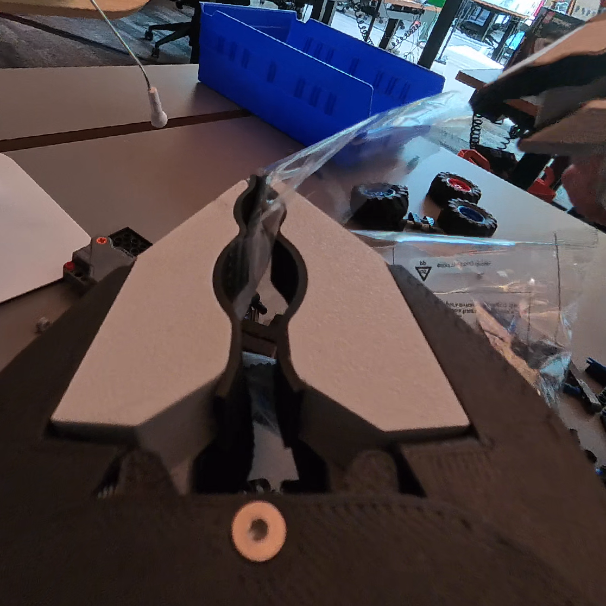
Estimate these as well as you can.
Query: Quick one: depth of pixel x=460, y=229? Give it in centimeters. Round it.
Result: About 46 cm.
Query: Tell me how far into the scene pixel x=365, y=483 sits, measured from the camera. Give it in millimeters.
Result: The depth is 63 mm.
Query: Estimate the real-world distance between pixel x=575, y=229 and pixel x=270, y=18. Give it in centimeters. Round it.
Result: Straight line: 53 cm.
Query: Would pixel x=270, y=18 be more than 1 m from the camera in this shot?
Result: No
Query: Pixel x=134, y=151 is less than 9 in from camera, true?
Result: No
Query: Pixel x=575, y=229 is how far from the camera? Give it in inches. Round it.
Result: Around 23 in.
